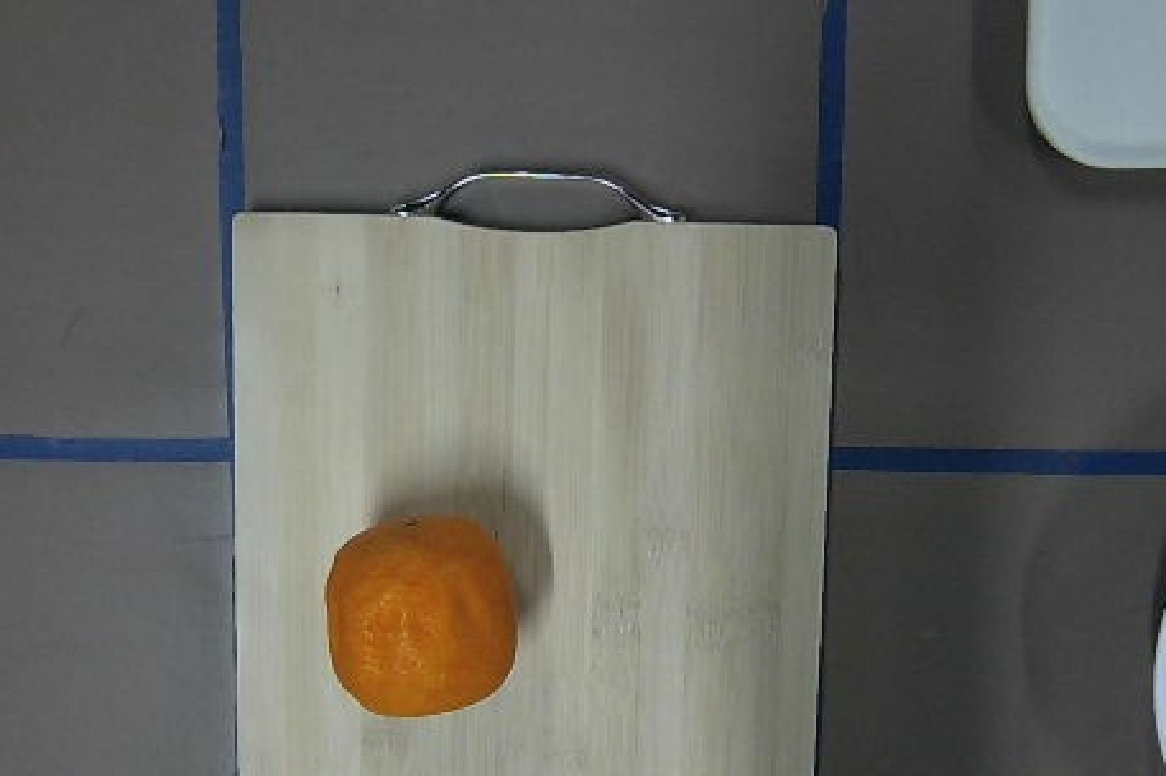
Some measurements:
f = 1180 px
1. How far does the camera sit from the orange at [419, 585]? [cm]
42.1 centimetres
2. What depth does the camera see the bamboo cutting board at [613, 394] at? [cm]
47.7 centimetres
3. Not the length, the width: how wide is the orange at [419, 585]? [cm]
6.9 centimetres
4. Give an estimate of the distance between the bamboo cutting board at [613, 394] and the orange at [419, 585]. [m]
0.112 metres
